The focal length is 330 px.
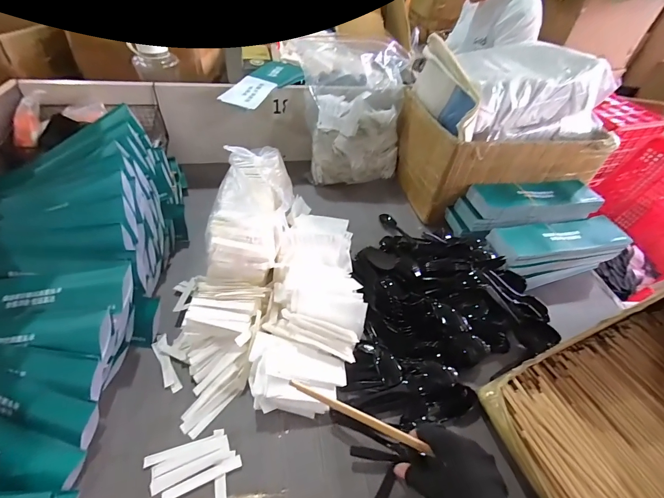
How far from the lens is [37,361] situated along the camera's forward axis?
42.4 centimetres

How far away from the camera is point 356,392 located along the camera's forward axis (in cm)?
47.9

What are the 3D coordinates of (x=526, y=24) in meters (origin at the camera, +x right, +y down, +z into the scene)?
(0.624, -0.719, 1.042)

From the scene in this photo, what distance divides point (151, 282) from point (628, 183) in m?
2.03

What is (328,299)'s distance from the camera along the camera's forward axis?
1.716 feet

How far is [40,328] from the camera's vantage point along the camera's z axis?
44.8cm

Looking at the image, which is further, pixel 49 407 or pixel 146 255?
pixel 146 255

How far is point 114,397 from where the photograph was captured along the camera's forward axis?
17.80 inches

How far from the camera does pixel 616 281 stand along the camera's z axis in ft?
4.41

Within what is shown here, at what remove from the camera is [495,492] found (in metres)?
0.34

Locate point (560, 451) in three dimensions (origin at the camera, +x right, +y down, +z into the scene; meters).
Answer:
(0.282, 0.251, 0.403)

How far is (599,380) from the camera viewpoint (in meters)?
0.49

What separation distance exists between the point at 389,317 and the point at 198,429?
0.31 metres

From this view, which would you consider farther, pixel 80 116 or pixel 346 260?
pixel 80 116

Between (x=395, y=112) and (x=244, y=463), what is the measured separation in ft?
2.52

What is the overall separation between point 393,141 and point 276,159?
35.5cm

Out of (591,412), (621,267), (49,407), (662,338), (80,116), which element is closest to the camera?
(49,407)

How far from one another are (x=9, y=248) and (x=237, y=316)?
36.7 centimetres

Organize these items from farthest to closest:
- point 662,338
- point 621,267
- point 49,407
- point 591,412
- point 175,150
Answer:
point 621,267 > point 175,150 > point 662,338 > point 591,412 > point 49,407

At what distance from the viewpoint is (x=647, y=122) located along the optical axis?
1.51 meters

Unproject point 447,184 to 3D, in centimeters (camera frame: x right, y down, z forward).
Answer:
(24.5, -13.8, 69.1)

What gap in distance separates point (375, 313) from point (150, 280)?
0.39 metres

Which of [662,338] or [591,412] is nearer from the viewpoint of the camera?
[591,412]
